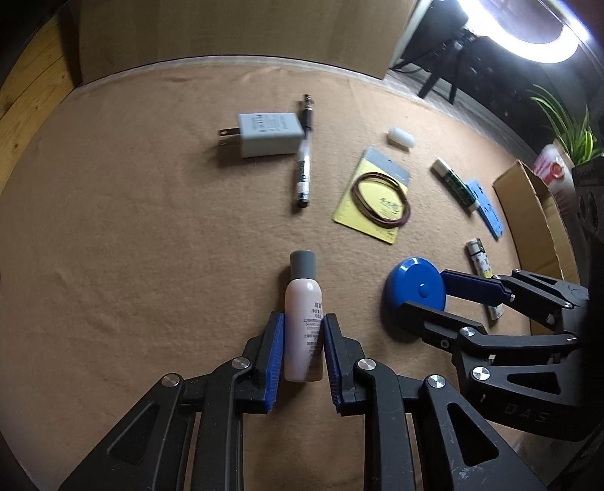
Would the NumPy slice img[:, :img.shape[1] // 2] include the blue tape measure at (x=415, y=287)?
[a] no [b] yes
a
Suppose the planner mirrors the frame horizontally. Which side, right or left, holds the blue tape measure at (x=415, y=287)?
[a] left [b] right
a
